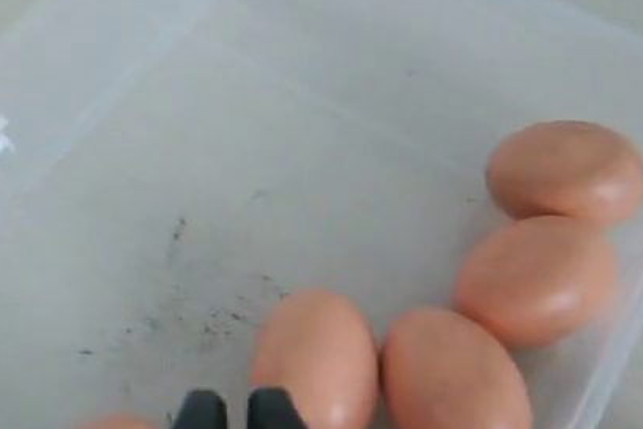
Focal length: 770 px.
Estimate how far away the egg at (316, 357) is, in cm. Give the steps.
Actual size ≈ 4.5 cm
Endpoints: (273, 313), (372, 413)
Size in the image = √((372 − 273)² + (413 − 313)²) = 141 px
Depth = focal length × actual size ÷ size in the image = 770 × 4.5 ÷ 141 = 24.6 cm
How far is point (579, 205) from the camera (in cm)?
27.2
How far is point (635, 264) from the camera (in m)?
0.309
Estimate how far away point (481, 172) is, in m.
0.333
